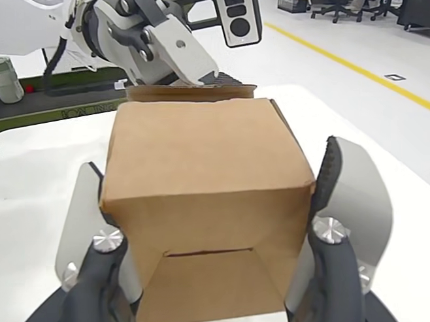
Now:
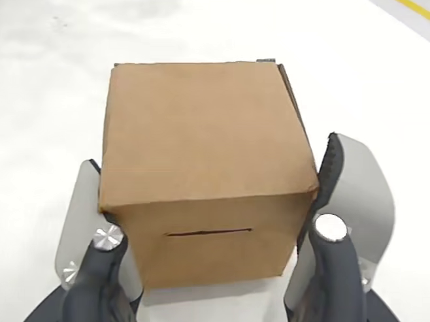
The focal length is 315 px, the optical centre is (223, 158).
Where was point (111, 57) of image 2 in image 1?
hidden
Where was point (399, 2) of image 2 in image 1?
out of view
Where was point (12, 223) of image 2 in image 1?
out of view
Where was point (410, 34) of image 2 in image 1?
out of view
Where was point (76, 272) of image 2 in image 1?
on the gripper
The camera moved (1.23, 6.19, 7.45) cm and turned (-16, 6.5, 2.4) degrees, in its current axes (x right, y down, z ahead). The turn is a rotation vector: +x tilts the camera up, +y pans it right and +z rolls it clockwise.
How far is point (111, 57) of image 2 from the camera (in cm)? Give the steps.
Same point in image 1: hidden, so can't triangulate
Depth by eye: about 29.3 cm
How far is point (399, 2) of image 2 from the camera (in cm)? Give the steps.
Same point in image 1: out of view, so can't triangulate
Depth by eye: about 206.3 cm
